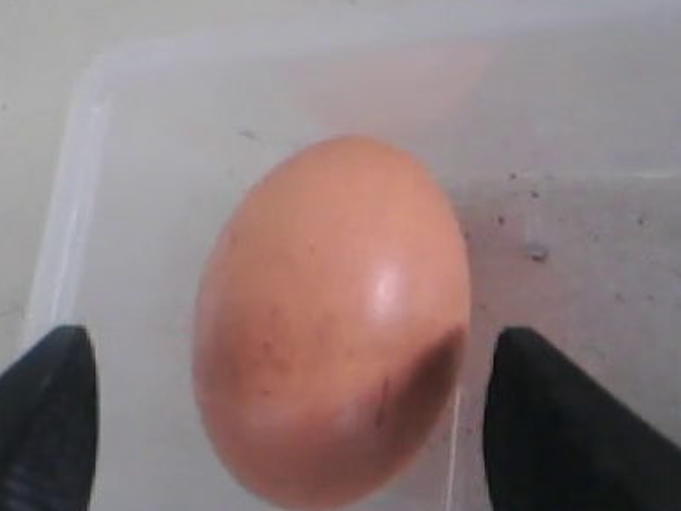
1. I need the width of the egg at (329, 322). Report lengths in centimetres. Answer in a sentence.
The egg at (329, 322) measures 4.2 cm across.
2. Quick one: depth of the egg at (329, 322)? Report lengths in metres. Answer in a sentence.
The camera sees the egg at (329, 322) at a depth of 0.120 m.
